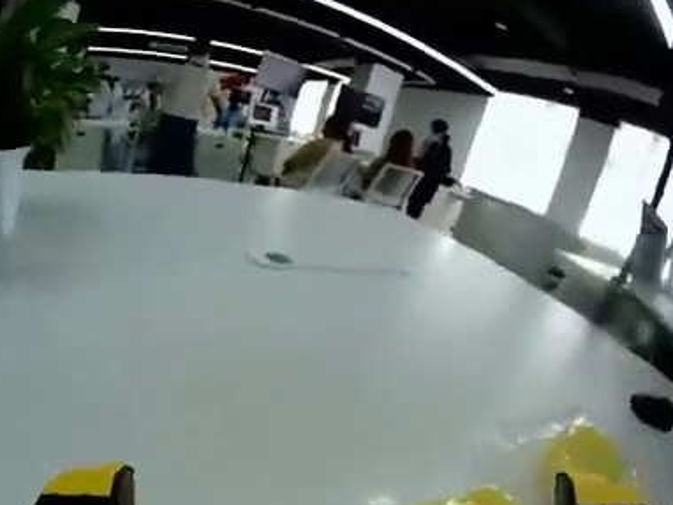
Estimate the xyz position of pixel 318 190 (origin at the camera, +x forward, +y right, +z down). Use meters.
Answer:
(2.766, -0.138, -0.462)

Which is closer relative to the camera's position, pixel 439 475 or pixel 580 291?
pixel 439 475

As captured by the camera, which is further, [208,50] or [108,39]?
[108,39]

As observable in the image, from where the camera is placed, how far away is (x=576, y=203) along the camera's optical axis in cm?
418.5

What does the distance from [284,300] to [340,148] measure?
2.300 metres

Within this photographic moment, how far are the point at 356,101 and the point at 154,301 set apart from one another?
363.9 cm

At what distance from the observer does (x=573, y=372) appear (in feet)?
1.465

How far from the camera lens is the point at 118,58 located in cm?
525.6

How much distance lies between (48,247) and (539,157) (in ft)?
18.203

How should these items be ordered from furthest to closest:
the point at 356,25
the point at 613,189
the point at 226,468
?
the point at 356,25
the point at 613,189
the point at 226,468

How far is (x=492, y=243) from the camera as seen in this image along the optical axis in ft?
5.135

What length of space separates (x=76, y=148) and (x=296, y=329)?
2.928 metres

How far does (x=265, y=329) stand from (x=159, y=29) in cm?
684.2

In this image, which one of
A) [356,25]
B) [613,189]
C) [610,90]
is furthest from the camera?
[356,25]

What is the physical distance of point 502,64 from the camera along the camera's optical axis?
420.6 cm

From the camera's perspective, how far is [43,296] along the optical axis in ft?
0.947

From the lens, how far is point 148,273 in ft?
1.306

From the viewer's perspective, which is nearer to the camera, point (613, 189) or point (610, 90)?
point (610, 90)

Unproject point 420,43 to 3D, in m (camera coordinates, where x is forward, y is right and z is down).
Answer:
(4.142, 1.032, -2.712)

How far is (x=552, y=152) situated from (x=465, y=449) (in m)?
5.388

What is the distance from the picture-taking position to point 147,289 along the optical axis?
36.4cm

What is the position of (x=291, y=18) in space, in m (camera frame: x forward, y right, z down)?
(4.722, -0.672, -3.511)

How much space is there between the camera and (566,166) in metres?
4.333
